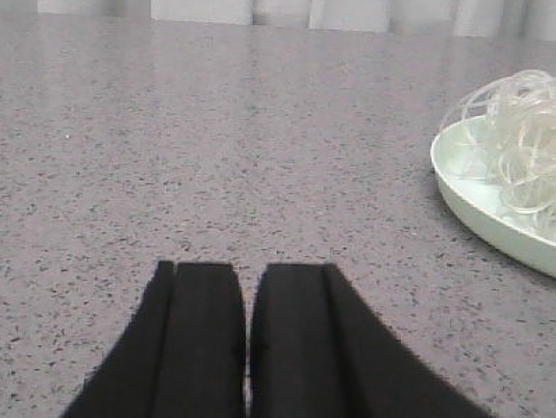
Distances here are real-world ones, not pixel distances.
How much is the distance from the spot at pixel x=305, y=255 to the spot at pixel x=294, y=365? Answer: 0.210 m
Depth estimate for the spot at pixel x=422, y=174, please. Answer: 0.386 m
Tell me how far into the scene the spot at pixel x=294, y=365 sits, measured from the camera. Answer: 0.091 m
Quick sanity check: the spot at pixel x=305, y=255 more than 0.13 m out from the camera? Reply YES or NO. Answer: YES
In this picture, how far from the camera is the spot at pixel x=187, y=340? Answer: 0.093 m
